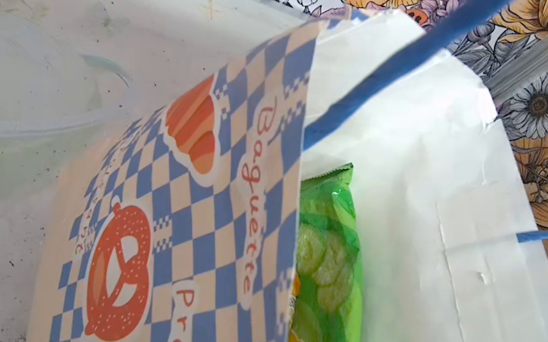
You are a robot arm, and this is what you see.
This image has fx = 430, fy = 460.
Which is nearest the camera out of the spot at pixel (284, 55) and the spot at pixel (74, 24)?
the spot at pixel (284, 55)
camera to the spot at pixel (167, 258) distance pls
Report lengths in millimeters. Roughly is fine. Don't use digits.
one hundred thirty-six millimetres
Is the spot at pixel (90, 85) set back farther from the camera than the spot at pixel (180, 242)?
yes
